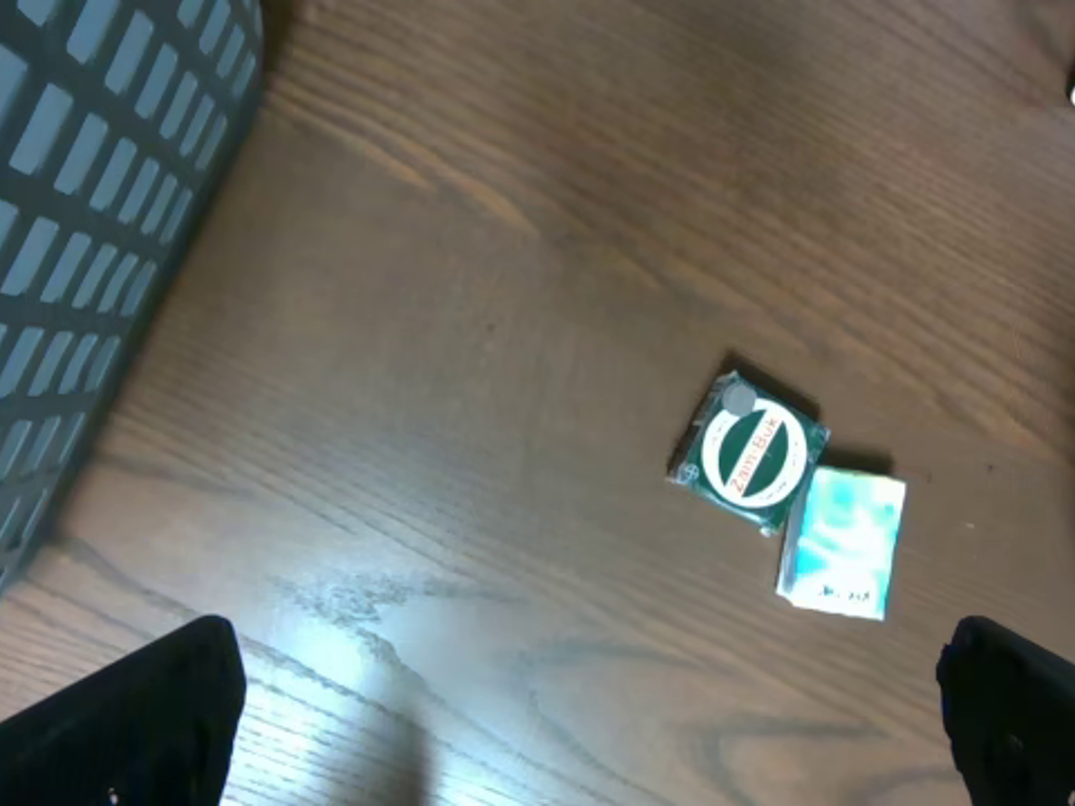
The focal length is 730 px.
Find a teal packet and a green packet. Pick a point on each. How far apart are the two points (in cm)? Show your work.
Teal packet: at (836, 567), depth ≈ 37.7 cm
Green packet: at (746, 455), depth ≈ 37.7 cm
Offset in the image plane ≈ 7.5 cm
Depth offset = 37.7 − 37.7 = 0.0 cm
Straight-line distance = √(offset in the image plane² + depth offset²) = √(7.5² + 0.0²) = 7.5 cm
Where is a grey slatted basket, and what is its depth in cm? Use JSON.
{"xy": [59, 110], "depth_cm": 21.0}
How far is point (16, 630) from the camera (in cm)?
35.8
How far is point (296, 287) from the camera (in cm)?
37.5
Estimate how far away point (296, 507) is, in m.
0.374
